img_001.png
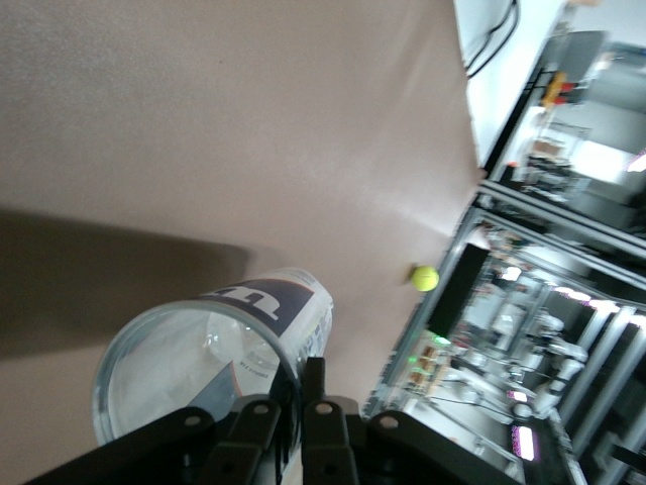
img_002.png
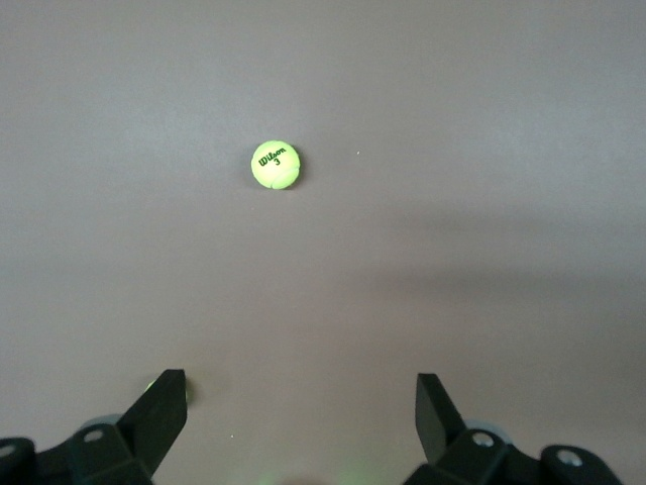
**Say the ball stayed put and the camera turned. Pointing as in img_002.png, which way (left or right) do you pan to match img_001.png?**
left

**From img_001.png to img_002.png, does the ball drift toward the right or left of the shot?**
left

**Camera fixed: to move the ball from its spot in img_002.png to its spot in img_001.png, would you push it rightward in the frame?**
yes

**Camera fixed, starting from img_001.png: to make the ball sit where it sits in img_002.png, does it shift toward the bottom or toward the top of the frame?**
toward the top

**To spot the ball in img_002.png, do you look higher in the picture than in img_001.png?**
yes

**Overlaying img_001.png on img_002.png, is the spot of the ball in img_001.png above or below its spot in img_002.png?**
below

